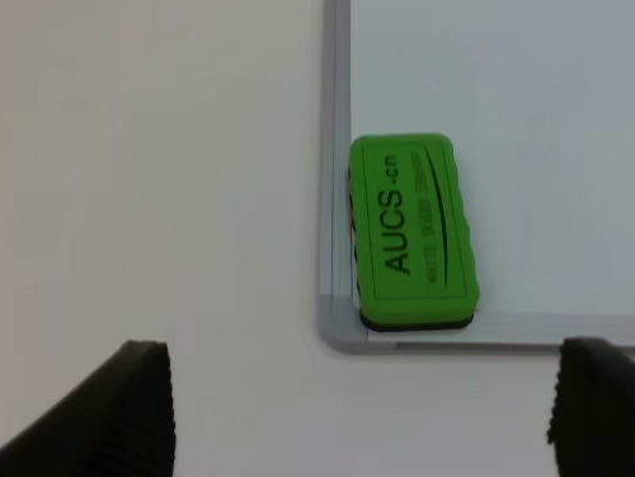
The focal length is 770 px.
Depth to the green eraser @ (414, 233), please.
approx. 0.396 meters

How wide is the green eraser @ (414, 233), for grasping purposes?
approx. 0.059 meters

